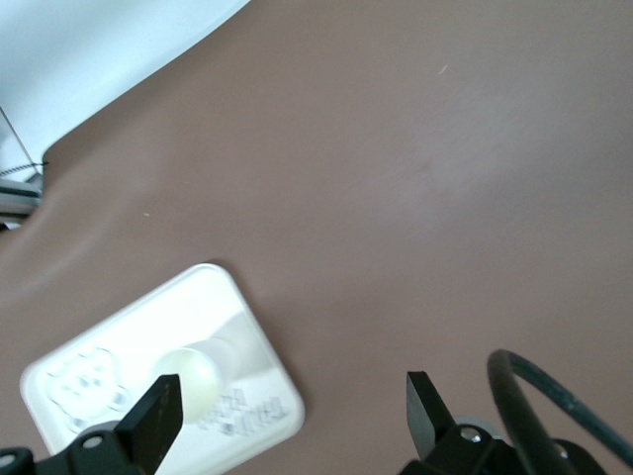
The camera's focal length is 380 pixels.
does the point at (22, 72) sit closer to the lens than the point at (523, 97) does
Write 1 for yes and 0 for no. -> 0
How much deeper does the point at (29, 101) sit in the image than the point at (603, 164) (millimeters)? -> 83mm
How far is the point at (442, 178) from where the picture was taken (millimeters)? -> 419mm
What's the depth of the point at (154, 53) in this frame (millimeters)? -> 462mm
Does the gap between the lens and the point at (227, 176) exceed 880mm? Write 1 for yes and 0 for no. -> 0
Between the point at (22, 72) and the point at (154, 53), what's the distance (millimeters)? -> 176mm
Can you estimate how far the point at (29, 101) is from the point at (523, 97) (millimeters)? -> 592mm
